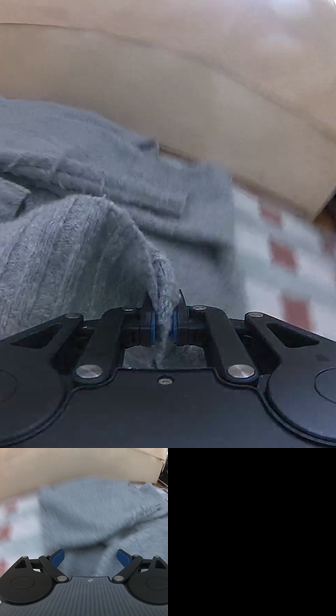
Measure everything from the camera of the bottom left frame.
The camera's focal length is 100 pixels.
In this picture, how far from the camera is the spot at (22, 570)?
The camera is 66 millimeters from the spot at (22, 570).
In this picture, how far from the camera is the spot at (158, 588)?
The camera is 40 millimeters from the spot at (158, 588).
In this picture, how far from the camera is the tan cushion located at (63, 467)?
The camera is 337 millimeters from the tan cushion located at (63, 467).
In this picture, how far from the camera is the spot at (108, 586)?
The camera is 53 millimeters from the spot at (108, 586).
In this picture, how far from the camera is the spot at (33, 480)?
The camera is 331 millimeters from the spot at (33, 480).
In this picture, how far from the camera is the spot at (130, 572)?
The camera is 65 millimeters from the spot at (130, 572).
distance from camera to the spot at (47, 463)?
Its depth is about 301 millimeters.
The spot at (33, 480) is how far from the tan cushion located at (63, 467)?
About 139 millimeters.
